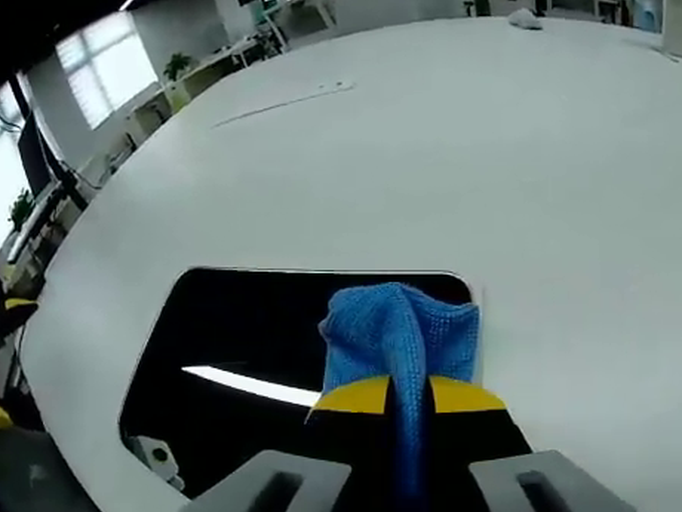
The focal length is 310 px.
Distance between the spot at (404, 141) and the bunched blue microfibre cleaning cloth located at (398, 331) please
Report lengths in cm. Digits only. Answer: 21.3
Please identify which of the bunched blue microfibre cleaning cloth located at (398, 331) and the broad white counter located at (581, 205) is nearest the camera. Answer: bunched blue microfibre cleaning cloth
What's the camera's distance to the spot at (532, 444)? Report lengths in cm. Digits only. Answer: 9.8
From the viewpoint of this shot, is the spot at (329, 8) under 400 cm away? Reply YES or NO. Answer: YES
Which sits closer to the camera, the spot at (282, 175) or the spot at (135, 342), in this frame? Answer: spot at (135, 342)
